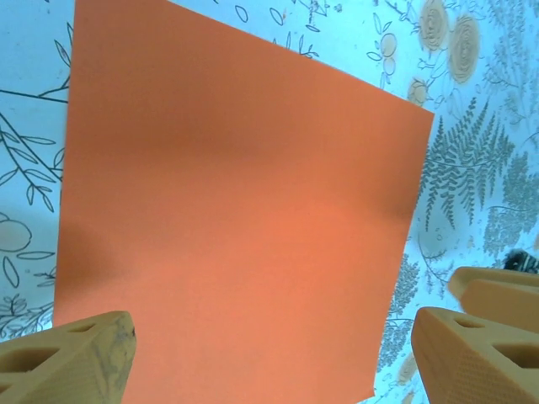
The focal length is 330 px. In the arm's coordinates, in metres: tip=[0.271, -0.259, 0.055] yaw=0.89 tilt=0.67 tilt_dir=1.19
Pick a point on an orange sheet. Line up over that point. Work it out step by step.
Orange sheet: pixel (242, 178)
Where the gripper would land: (199, 268)
Gap right in the image ≈ 0.021 m
Gap up in the image ≈ 0.033 m
Image right, in the arm's axes = (cos(yaw), sin(yaw)) = (cos(0.89), sin(0.89)) = (0.629, 0.777)
Image up, in the arm's axes = (-sin(yaw), cos(yaw)) = (-0.777, 0.629)
Move = gap right · image right + gap up · image up = 0.021 · (0.629, 0.777) + 0.033 · (-0.777, 0.629) = (-0.012, 0.037) m
Target = tip + move = (0.271, -0.259) + (-0.012, 0.037) = (0.259, -0.222) m
Length of the move = √((-0.012)² + 0.037²) = 0.039 m
Lined up to begin with (within 0.02 m)? 0.039 ≥ 0.02, so no
